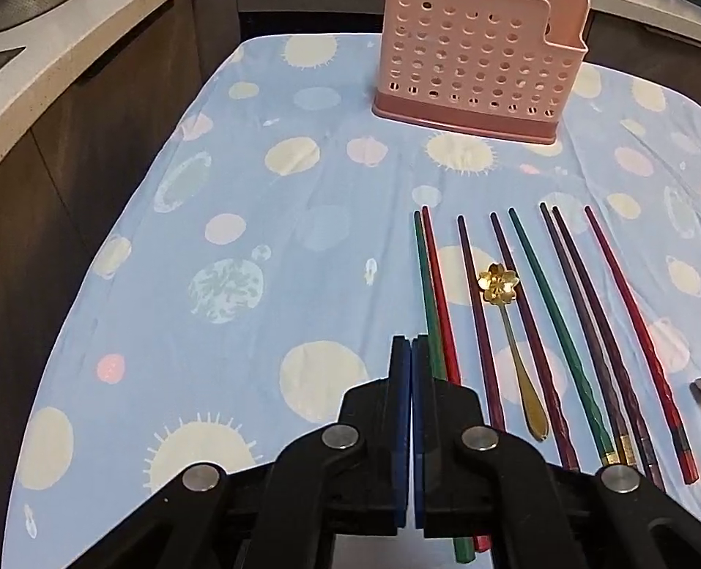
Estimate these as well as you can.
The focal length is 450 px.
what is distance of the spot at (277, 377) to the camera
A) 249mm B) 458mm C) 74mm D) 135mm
A) 249mm
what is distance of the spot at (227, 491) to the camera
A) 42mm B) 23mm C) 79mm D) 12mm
C) 79mm
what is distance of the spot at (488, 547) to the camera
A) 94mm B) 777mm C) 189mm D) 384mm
C) 189mm
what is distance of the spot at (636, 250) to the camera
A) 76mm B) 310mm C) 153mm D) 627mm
B) 310mm
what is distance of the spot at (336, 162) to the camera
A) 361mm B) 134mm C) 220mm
A) 361mm
